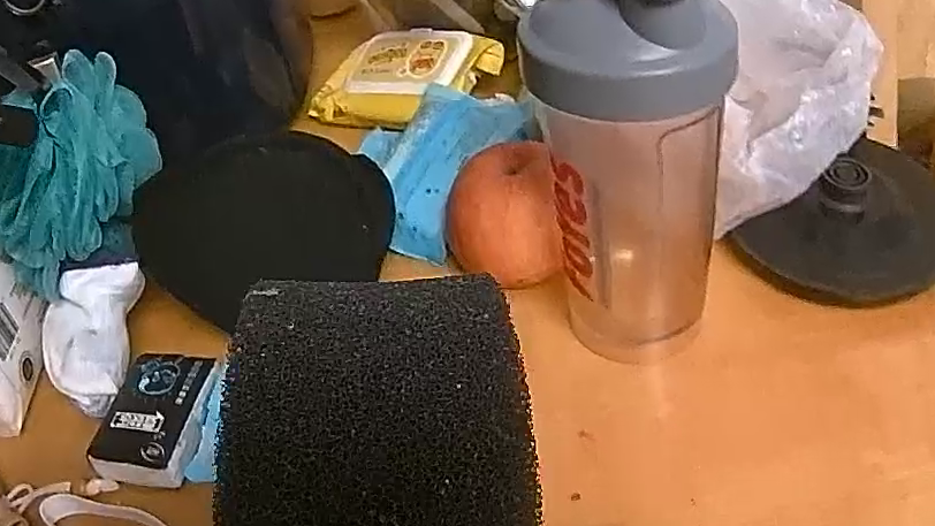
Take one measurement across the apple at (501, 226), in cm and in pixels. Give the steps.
Physical size ≈ 7.6 cm
Edges: (492, 146), (509, 287)
Apparent size = √((509 - 492)² + (287 - 146)²) = 142 px
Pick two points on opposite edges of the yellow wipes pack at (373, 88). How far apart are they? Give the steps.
Physical size ≈ 12.9 cm
Edges: (318, 119), (474, 34)
Apparent size = √((474 - 318)² + (119 - 34)²) = 178 px
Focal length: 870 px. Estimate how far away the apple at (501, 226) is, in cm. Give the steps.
Distance from the camera = focal length · physical size / apparent size = 870 · 7.6 / 142 = 46.6 cm
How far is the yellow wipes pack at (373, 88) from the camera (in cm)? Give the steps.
Distance from the camera = focal length · physical size / apparent size = 870 · 12.9 / 178 = 63.1 cm
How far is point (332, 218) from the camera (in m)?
0.43
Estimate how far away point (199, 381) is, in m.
0.44
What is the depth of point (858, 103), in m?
0.38
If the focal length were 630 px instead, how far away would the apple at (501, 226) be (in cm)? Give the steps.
Distance from the camera = focal length · physical size / apparent size = 630 · 7.6 / 142 = 33.7 cm
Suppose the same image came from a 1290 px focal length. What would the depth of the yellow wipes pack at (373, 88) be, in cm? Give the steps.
Distance from the camera = focal length · physical size / apparent size = 1290 · 12.9 / 178 = 93.5 cm
